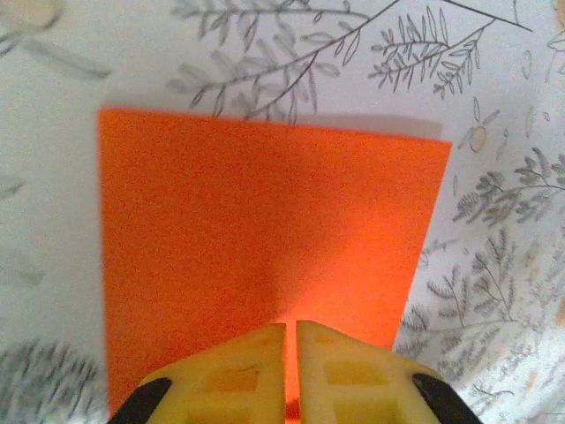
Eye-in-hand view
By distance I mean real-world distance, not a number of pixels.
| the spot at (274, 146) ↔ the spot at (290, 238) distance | 26 millimetres |
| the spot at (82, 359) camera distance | 75 millimetres |
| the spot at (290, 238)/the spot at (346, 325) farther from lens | the spot at (346, 325) |
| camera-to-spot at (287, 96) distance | 80 millimetres |
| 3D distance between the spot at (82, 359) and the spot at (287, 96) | 75 millimetres |
